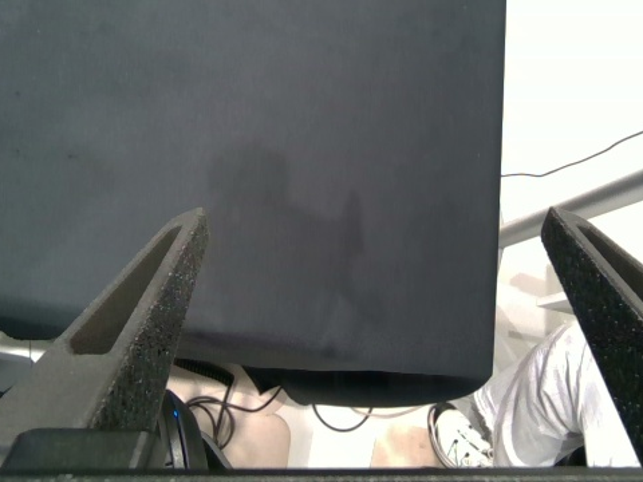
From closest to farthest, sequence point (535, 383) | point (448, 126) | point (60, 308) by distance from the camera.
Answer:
1. point (60, 308)
2. point (448, 126)
3. point (535, 383)

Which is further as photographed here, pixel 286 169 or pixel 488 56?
pixel 488 56

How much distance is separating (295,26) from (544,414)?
0.77m

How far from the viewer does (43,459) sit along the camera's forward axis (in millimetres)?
60

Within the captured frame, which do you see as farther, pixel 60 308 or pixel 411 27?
pixel 411 27

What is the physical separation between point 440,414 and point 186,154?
93.0 cm

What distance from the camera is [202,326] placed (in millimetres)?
318

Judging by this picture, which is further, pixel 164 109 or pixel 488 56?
pixel 488 56

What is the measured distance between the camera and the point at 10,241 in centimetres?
29.7

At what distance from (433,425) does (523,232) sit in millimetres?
502

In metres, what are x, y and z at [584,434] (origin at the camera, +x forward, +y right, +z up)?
(0.711, 0.443, -0.326)

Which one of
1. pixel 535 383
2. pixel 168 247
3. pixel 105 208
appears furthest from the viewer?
pixel 535 383

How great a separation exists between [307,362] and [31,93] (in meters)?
0.29

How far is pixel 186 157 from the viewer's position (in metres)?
0.34

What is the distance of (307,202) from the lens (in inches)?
14.19

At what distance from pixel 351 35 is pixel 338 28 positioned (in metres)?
0.01

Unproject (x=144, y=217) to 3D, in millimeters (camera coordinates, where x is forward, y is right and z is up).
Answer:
(324, -130, 17)

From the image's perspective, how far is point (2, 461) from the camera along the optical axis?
6.3 centimetres

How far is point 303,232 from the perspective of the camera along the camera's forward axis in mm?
354

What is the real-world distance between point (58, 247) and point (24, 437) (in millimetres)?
280

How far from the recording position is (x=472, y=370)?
14.42 inches

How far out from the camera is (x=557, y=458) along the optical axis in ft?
2.59

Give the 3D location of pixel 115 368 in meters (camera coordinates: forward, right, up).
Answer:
(0.074, -0.035, -0.022)
